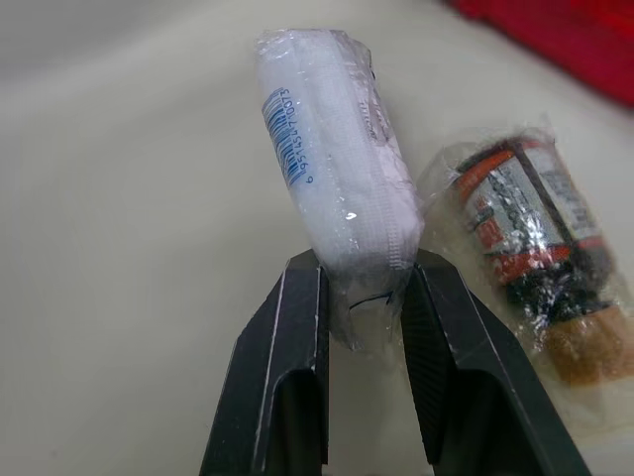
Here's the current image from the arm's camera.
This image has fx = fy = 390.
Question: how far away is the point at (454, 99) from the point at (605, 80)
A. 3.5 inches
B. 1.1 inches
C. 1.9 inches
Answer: C

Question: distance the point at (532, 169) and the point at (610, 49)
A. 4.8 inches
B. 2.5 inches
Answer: B

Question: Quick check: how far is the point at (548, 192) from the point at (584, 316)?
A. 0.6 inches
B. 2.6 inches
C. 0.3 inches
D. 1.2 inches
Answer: D

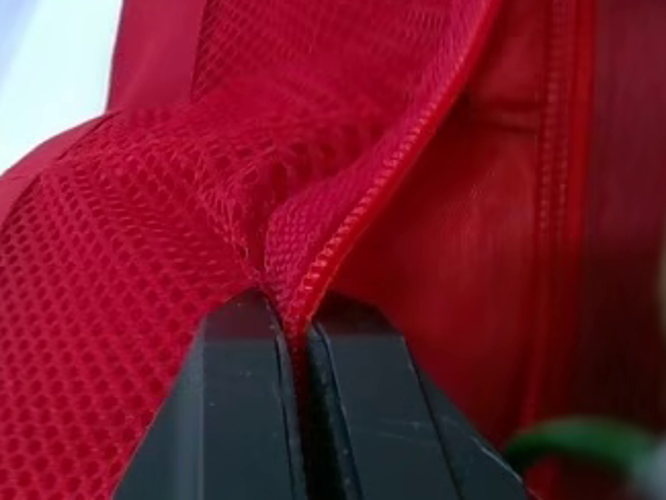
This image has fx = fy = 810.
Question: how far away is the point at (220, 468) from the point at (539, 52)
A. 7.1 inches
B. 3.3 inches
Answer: B

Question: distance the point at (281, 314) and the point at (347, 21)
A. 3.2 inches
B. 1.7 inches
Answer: A

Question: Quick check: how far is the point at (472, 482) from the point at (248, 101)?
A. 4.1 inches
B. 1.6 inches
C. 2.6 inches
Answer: A

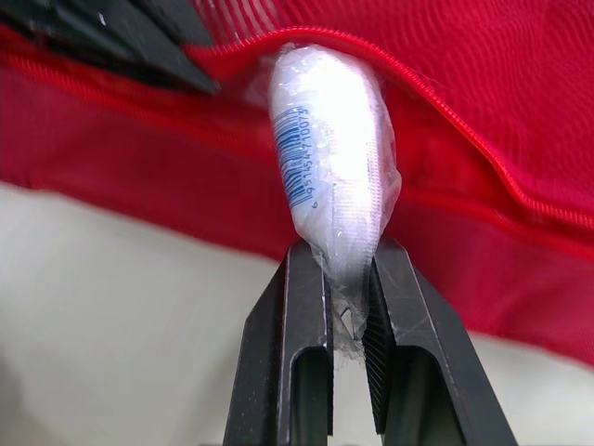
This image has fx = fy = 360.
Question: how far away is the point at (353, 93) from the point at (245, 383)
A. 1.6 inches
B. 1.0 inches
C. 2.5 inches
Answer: C

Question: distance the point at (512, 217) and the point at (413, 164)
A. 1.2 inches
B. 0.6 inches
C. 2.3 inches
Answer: A

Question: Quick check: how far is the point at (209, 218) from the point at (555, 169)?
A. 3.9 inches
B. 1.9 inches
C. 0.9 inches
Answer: A

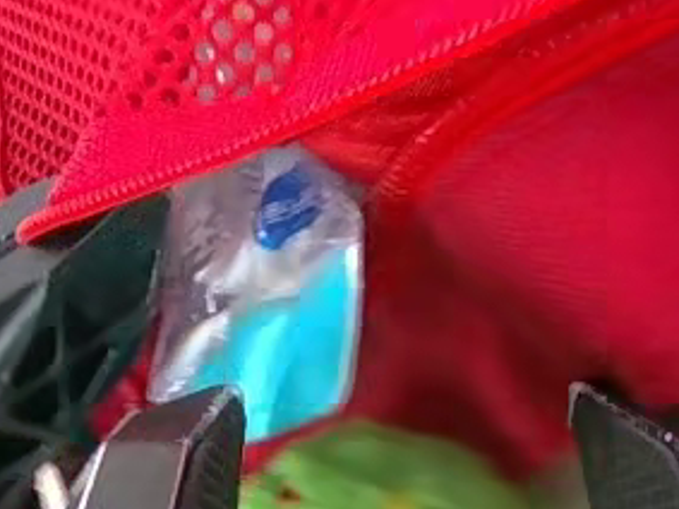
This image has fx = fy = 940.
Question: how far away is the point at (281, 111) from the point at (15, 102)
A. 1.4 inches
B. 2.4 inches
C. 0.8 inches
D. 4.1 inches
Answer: D

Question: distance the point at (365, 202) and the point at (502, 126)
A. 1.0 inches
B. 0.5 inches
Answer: A

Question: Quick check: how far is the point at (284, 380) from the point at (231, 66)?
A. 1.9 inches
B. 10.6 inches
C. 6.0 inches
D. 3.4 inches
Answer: A

